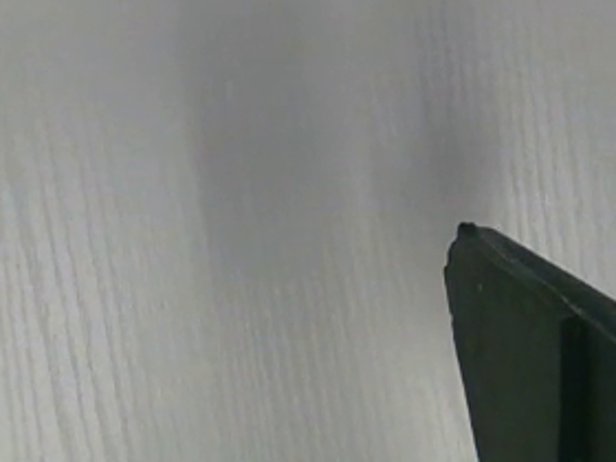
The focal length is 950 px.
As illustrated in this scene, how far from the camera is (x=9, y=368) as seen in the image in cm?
25.1

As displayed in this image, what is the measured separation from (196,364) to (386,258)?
0.184 ft

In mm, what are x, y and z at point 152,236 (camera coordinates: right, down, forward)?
(-41, 1, 244)

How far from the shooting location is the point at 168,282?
246mm

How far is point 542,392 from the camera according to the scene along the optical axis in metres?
0.112

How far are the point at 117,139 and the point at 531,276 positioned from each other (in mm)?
146

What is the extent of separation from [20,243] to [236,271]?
0.191 feet

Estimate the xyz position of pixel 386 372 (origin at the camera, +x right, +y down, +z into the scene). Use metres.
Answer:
(0.019, 0.035, 0.246)

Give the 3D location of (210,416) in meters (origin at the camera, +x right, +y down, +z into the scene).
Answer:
(-0.026, 0.048, 0.250)

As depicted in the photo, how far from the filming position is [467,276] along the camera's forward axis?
0.142 meters

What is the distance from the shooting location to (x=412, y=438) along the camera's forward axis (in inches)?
9.75

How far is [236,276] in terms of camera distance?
0.244m

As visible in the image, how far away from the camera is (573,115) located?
0.235 metres

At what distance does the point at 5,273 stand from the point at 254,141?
7.6cm

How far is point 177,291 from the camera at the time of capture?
0.807 feet

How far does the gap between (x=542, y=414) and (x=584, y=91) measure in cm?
13.9

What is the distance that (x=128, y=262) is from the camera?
0.246 m
